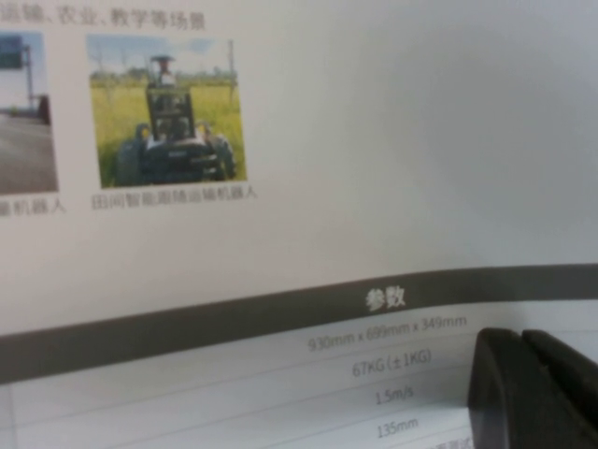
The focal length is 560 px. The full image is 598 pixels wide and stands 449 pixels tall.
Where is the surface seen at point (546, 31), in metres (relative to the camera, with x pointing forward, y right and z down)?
(0.138, 0.061, -0.049)

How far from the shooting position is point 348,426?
0.119 meters

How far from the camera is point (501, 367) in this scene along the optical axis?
0.314 feet

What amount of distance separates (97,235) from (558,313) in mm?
110

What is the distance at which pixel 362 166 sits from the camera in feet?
0.396

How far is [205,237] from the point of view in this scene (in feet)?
0.347

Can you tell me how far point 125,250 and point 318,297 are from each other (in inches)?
1.56

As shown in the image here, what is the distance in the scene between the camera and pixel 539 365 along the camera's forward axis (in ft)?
0.313

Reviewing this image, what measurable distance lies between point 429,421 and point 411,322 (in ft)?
0.073

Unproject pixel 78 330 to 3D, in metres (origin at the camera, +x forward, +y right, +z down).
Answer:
(0.099, -0.038, 0.017)

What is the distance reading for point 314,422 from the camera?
0.116 meters

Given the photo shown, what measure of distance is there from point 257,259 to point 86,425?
42mm

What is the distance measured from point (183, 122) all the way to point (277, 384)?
5.4 centimetres

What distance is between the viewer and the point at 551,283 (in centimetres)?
14.1

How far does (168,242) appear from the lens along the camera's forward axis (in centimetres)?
10.3

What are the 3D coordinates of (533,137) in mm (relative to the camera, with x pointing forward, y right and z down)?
(139, 58, -23)

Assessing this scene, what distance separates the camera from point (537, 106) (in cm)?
13.9

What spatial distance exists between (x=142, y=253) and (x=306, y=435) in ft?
0.163
